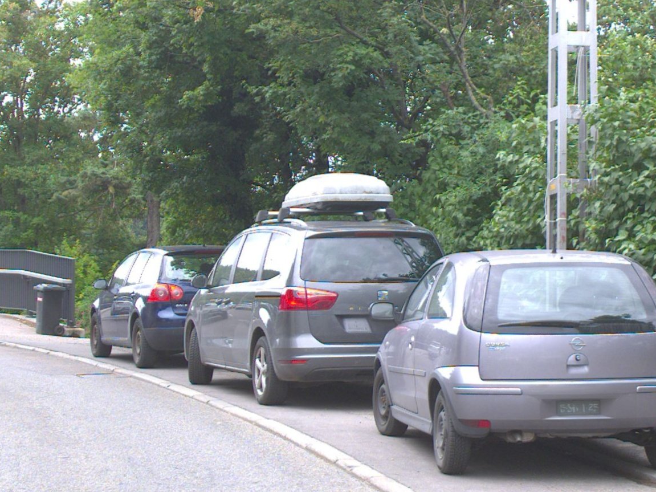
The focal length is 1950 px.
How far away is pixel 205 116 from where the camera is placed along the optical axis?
31.0 m

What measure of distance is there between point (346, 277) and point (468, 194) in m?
2.28

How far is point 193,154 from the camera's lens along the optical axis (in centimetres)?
3160

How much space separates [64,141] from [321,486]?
39709mm

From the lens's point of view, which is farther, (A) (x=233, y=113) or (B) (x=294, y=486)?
(A) (x=233, y=113)

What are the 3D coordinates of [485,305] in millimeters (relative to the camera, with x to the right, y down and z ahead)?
(994, 374, 12306)

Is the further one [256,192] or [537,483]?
[256,192]

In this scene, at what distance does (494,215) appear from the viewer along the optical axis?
1978 centimetres

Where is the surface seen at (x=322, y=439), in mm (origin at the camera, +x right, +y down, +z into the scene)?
(-40, 1453, 14733)

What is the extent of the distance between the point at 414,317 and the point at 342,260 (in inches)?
122

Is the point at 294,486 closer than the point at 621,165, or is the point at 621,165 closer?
the point at 294,486

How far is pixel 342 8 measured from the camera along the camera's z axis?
20796 mm

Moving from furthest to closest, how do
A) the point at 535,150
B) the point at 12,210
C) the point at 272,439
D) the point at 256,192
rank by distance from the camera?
1. the point at 12,210
2. the point at 256,192
3. the point at 535,150
4. the point at 272,439

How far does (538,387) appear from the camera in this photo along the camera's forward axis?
12025mm

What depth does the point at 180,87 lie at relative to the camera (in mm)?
27022

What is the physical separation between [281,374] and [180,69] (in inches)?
399

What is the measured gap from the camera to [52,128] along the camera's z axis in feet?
169

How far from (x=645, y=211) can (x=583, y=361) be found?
4.20 meters

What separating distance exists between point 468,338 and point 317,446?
2.39m

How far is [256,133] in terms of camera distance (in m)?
28.8

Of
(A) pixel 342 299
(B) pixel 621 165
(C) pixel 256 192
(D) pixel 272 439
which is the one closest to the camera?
(D) pixel 272 439

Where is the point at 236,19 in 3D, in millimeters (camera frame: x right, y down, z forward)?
(-1170, -2891, 25119)

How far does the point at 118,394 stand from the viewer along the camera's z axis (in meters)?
20.2
